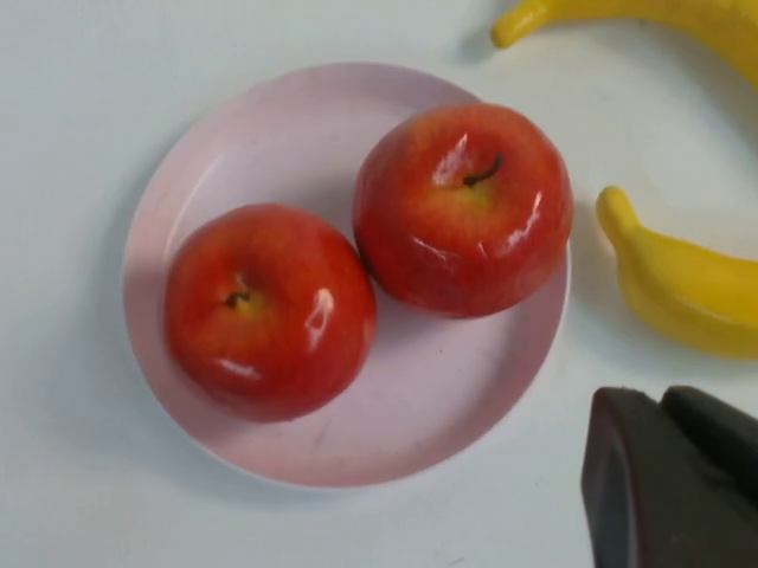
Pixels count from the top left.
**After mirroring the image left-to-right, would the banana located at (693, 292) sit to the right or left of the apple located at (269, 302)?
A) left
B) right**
A

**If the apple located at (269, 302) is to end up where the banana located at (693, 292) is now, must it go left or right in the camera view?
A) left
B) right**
B

